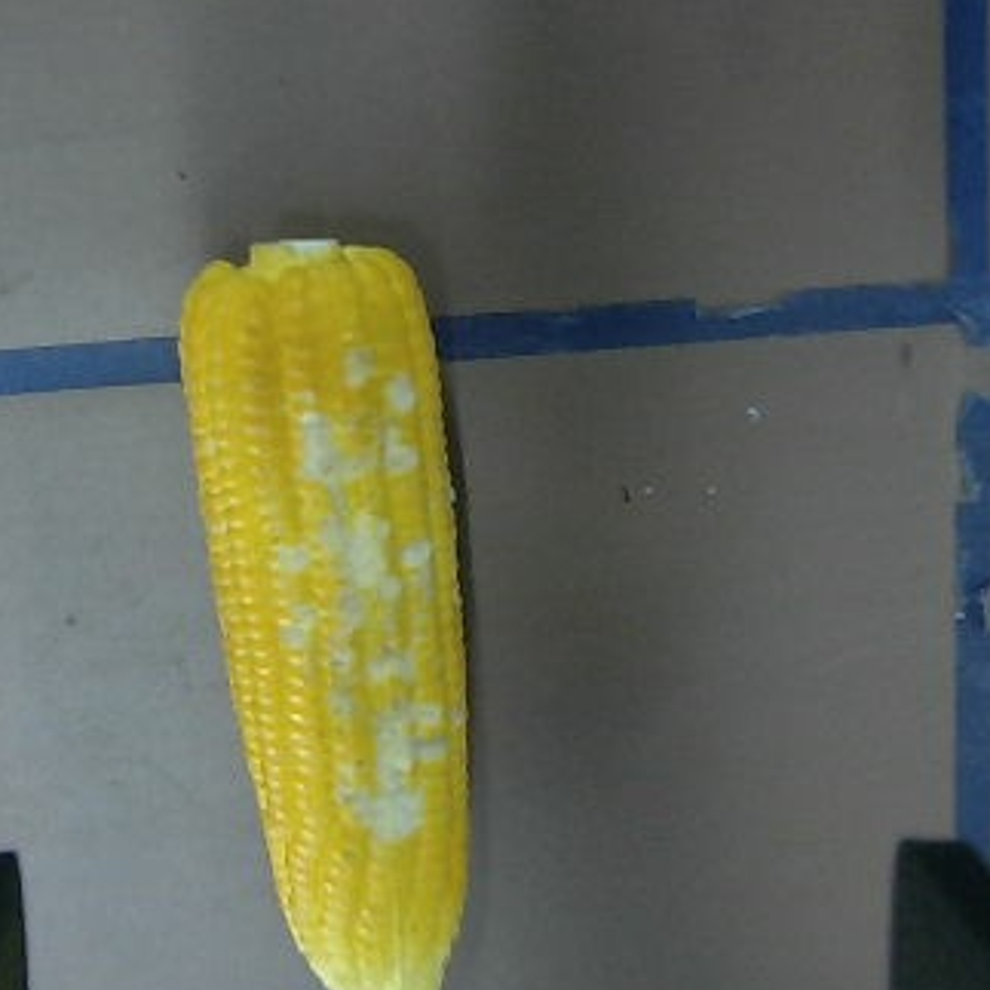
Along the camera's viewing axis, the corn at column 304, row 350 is 26.6 centimetres out.
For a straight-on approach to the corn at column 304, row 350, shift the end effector 1.9 centimetres left and 4.9 centimetres up.
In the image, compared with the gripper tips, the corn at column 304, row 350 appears higher.
